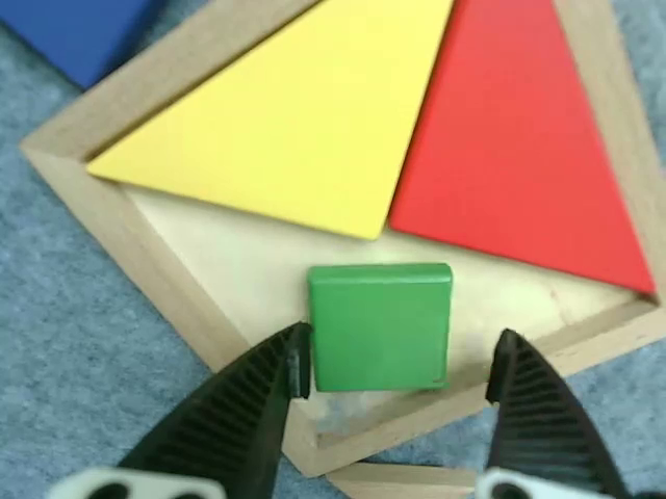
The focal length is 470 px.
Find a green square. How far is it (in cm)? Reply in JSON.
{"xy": [380, 327], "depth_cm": 11.8}
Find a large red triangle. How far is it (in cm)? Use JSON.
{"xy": [520, 156], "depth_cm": 10.2}
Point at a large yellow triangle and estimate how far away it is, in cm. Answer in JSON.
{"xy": [291, 114], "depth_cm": 9.9}
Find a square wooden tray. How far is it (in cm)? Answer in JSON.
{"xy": [156, 281], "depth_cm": 11.8}
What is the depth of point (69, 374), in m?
0.142
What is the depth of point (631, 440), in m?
0.148
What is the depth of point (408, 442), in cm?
15.1
